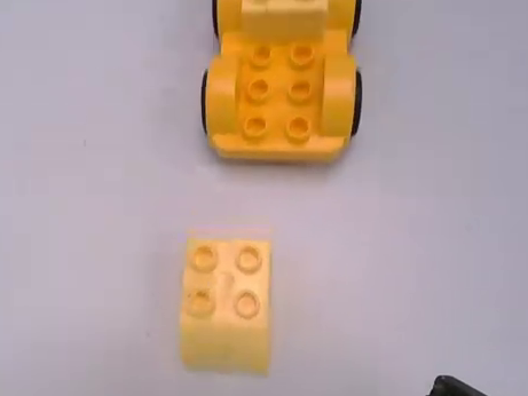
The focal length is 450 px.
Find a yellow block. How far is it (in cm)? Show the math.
Position in the image: (225, 322)
Edges: (224, 371), (229, 239)
Size in pixels = √((229 - 224)² + (371 - 239)²) = 132 px
Physical size ≈ 4.8 cm
Depth = focal length × physical size / size in pixels = 450 × 4.8 / 132 = 16.4 cm
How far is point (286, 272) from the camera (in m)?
0.179
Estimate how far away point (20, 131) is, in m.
0.214
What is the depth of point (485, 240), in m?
0.171
